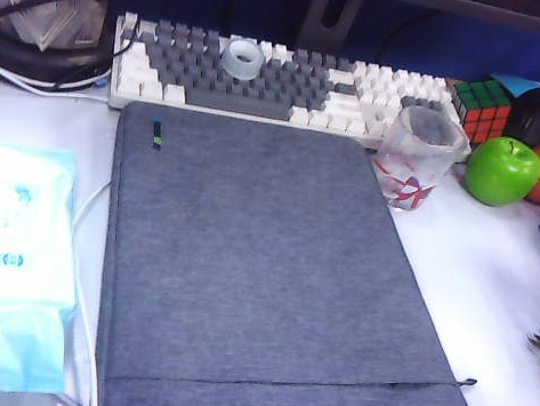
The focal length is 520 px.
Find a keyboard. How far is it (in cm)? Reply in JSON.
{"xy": [301, 89], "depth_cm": 60.8}
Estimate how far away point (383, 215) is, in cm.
52.1
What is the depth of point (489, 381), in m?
0.451
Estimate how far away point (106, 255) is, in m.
0.402
